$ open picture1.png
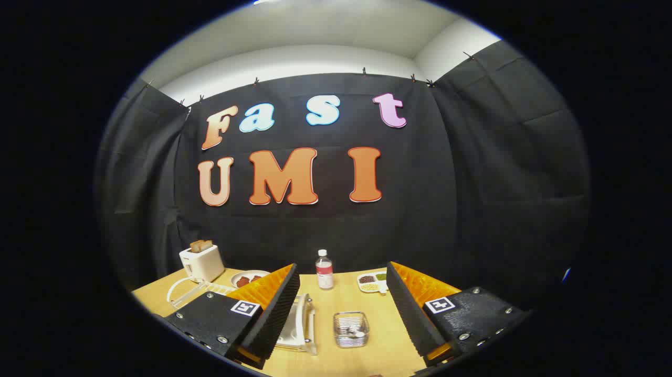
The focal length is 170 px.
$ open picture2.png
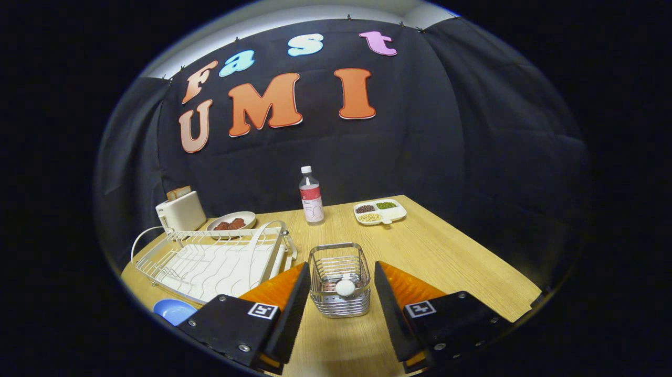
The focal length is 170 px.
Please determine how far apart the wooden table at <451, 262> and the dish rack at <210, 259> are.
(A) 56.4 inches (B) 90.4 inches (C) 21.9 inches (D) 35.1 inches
C
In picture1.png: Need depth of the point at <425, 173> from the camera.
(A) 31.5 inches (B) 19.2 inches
A
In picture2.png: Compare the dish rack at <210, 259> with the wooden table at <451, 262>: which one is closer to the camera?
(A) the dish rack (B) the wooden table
B
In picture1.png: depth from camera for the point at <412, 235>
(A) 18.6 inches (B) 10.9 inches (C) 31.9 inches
C
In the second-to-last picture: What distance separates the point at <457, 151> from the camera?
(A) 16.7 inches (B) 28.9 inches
B
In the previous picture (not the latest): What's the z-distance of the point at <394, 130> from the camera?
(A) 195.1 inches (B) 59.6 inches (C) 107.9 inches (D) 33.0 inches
D
